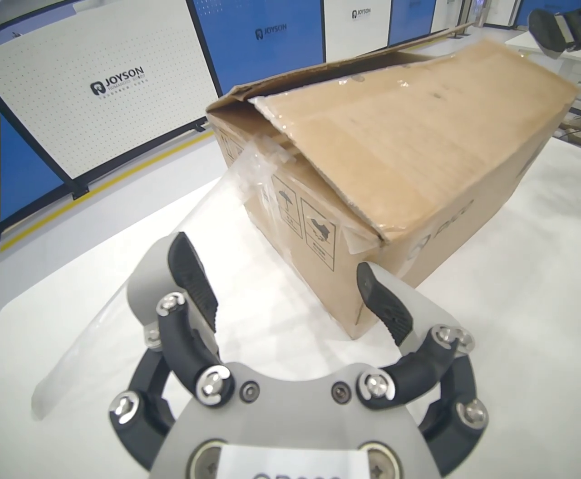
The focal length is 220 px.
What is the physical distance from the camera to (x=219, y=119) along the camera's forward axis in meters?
0.203

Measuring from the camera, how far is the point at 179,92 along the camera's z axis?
184.4 cm

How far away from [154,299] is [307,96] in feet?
0.499

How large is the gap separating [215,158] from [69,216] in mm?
1185

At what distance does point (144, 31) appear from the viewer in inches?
57.48

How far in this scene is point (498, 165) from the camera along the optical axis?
126 mm

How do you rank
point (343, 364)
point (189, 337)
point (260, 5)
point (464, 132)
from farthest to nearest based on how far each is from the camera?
point (260, 5), point (343, 364), point (464, 132), point (189, 337)

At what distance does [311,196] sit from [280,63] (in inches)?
112.69

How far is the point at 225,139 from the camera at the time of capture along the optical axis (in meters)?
0.212

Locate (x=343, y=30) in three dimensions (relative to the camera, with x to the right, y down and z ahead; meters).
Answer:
(0.580, -2.557, 2.500)

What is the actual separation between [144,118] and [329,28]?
2265mm

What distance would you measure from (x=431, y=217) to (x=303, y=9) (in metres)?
3.061

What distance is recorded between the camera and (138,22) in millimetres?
1411

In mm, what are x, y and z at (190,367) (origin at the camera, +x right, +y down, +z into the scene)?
(-33, 40, 66)

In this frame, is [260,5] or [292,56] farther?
[292,56]

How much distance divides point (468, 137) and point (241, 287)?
26.1 cm

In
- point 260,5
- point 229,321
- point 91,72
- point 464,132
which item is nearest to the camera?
point 464,132

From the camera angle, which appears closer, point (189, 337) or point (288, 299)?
point (189, 337)

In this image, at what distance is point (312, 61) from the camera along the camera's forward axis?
250.2cm

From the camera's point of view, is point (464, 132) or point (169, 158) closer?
point (464, 132)

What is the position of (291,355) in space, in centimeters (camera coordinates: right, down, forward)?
(-0.4, 11.8, 21.9)

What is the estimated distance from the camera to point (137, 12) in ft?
4.495

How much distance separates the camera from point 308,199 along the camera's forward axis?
0.138m
